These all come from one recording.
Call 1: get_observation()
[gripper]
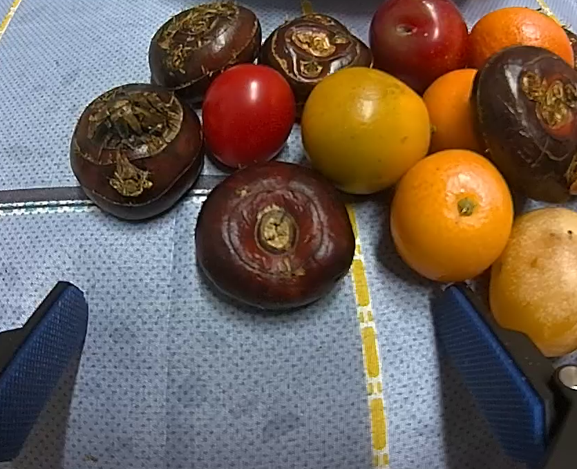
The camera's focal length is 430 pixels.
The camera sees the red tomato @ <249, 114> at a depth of 0.116 m.
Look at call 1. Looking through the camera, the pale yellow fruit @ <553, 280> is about 0.094 m away.
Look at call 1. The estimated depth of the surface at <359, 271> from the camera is 0.124 m.
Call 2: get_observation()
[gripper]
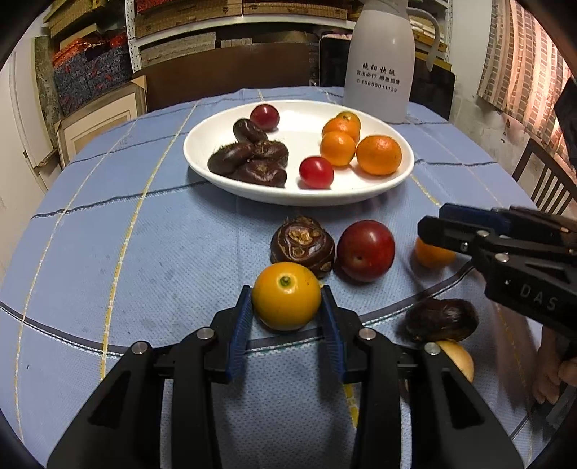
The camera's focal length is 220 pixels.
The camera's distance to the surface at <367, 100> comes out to 0.340 m.
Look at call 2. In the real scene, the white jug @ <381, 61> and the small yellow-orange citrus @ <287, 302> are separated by 0.417 m, point to point.
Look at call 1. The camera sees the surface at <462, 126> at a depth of 0.117 m.
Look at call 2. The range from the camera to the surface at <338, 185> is 0.200 m.
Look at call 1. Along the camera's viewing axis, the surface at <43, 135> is 0.137 m out.
